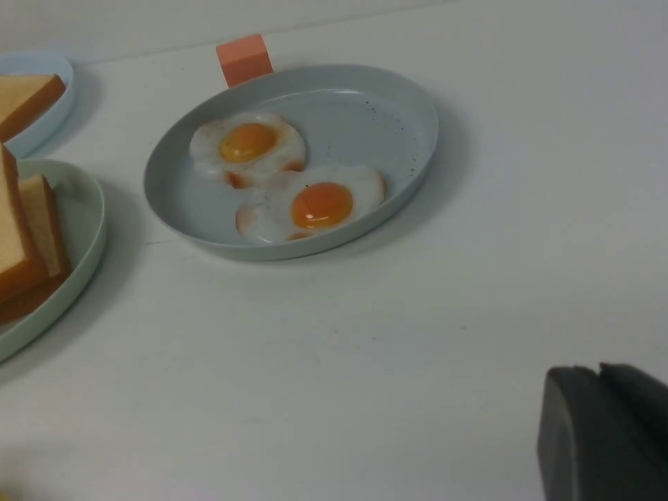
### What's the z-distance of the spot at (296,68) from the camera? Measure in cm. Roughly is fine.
The camera is 46 centimeters from the spot at (296,68).

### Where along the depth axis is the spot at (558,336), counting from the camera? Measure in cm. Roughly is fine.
Looks like 28 centimeters.

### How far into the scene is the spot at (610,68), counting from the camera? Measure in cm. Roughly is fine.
Roughly 42 centimeters from the viewpoint.

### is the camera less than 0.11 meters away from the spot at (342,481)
no

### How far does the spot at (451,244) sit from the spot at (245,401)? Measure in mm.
The distance is about 134 millimeters.

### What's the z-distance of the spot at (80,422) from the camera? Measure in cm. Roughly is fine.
Close to 30 centimeters.

